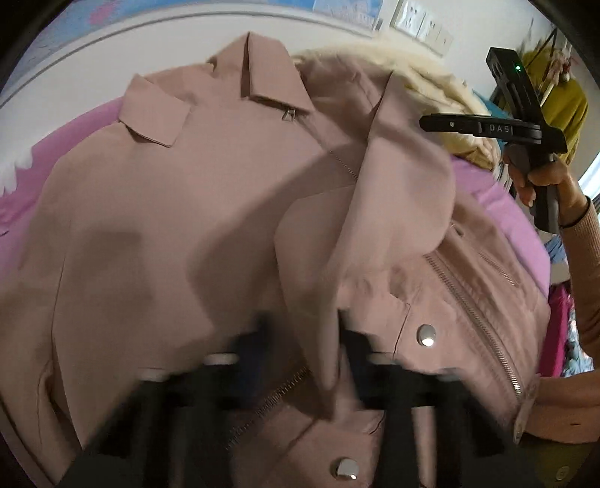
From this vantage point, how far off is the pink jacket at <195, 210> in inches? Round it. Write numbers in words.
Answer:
five inches
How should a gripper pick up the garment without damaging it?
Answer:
Gently pinch a fabric fold, avoiding the zippers
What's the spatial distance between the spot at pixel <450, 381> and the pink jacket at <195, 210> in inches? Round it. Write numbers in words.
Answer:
six inches
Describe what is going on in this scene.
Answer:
A dusty pink jacket with zippers and metal snaps is spread out on a pinkish-purple covered surface, next to a wall. On the right, a person's hand holds a black handheld device, and dark gripper jaws are blurred in the foreground. Other fabrics in cream and yellow-green are visible in the background.
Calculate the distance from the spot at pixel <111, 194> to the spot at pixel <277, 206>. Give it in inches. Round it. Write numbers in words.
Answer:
five inches
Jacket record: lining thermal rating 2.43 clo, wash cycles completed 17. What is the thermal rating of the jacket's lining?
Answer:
2.43 clo
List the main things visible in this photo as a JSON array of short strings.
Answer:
["dusty pink jacket", "pinkish-purple bedding", "cream fabric", "black handheld gripper", "person's hand and arm", "white wall switches or outlets", "map-like poster", "yellow-green fabric", "black gripper jaws"]
